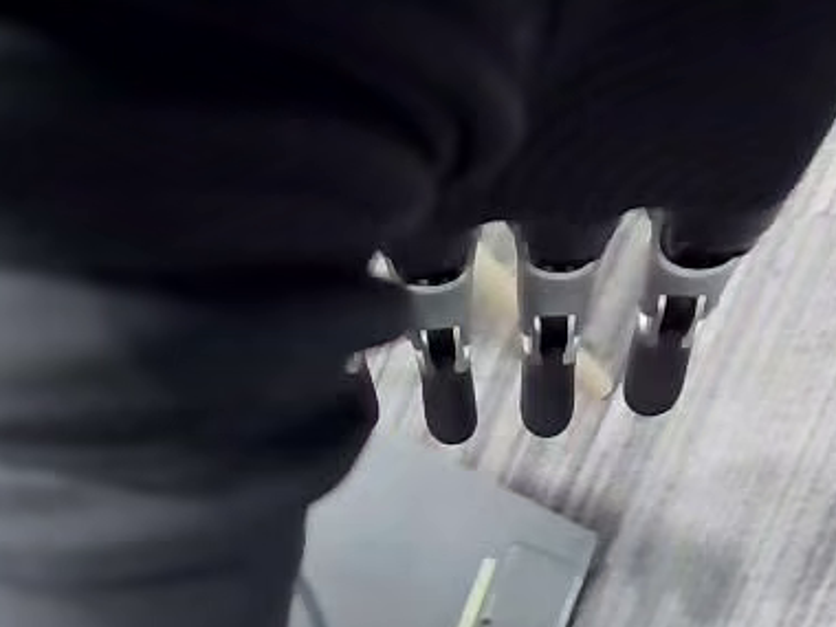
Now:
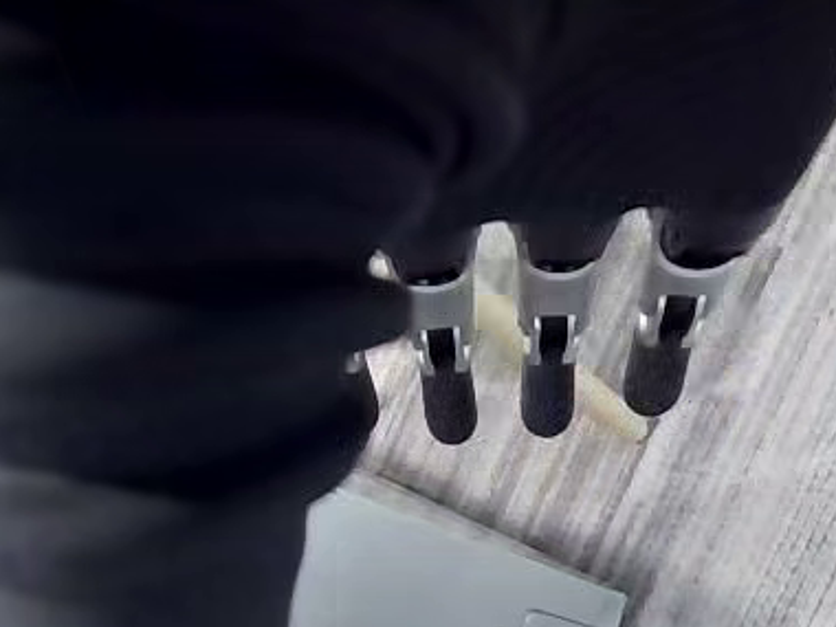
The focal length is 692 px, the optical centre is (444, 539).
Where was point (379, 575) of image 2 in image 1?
[378, 492]
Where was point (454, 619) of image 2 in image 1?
[444, 539]
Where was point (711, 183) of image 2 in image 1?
on the gripper
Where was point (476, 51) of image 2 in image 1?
on the gripper
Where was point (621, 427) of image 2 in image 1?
[586, 384]
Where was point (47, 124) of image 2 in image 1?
on the gripper
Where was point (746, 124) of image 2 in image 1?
on the gripper
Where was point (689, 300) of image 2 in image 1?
on the gripper
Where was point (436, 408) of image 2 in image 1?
on the gripper
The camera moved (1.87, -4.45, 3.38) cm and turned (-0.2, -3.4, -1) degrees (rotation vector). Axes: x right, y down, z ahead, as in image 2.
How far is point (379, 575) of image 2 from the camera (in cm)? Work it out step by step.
Match in image 1: (378, 492)
Lens distortion: small
Without the rotation = (378, 492) rotated by (0.2, 3.4, 1) degrees = (420, 489)
Disparity in y = 489 - 575 = -86 px
Pixels from centre = 489 - 539 = -50 px
Depth = (focal length · move down - pixels from centre · move ahead) / disparity = (692 · (-4.45) - (-50) · 3.38) / (-86) = (-3079.4 - (-169)) / (-86) = -2910.4 / (-86) = 33.8 cm
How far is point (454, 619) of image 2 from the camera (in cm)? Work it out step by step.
Match in image 1: (444, 539)
Lens distortion: small
Without the rotation = (444, 539) rotated by (0.2, 3.4, 1) degrees = (485, 537)
Disparity in y = 537 - 619 = -82 px
Pixels from centre = 537 - 539 = -2 px
Depth = (focal length · move down - pixels from centre · move ahead) / disparity = (692 · (-4.45) - (-2) · 3.38) / (-82) = (-3079.4 - (-6.76)) / (-82) = -3072.64 / (-82) = 37.5 cm
